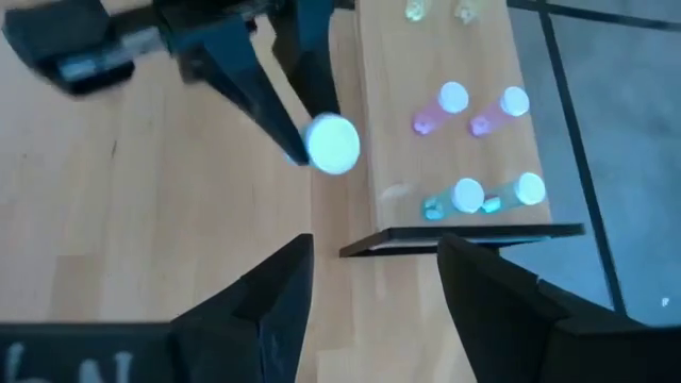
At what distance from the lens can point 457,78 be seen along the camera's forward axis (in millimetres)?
383

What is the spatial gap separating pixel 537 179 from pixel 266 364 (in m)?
0.300

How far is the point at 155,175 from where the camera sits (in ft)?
1.382

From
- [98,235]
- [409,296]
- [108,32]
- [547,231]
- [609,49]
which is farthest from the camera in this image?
[609,49]

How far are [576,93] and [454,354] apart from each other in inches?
74.54

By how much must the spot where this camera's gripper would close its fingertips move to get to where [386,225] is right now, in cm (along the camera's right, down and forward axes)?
(3.3, 1.5, 20.9)

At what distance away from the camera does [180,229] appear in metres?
0.413

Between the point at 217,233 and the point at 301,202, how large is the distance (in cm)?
11.1

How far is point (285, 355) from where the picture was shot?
0.265 feet

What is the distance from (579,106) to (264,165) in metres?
1.947

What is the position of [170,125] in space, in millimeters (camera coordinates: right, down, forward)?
(-217, -82, 440)

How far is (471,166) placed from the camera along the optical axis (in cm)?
35.9

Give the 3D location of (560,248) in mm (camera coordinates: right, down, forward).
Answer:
(1000, 272, 1549)

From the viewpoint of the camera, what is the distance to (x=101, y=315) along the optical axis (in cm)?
37.2

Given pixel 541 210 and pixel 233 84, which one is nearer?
pixel 233 84

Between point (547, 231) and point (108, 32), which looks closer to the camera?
point (108, 32)

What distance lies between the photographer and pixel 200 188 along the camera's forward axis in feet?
1.410

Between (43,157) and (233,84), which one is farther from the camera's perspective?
(43,157)

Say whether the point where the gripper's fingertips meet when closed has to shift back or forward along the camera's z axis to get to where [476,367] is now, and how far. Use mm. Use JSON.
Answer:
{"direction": "back", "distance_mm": 27}

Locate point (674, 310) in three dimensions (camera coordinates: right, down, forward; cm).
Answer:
(157.9, 57.5, 161.5)

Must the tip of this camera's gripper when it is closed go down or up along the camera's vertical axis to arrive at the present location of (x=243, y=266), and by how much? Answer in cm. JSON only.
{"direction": "down", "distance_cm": 7.6}

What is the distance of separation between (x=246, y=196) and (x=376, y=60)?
0.228 m

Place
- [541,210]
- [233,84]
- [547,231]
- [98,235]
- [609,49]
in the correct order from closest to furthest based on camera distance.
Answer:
1. [233,84]
2. [547,231]
3. [541,210]
4. [98,235]
5. [609,49]

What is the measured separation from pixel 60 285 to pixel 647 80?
8.961ft

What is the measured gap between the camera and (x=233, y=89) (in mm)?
169

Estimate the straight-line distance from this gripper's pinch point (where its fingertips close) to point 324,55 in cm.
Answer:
11.1

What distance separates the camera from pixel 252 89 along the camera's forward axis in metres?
0.163
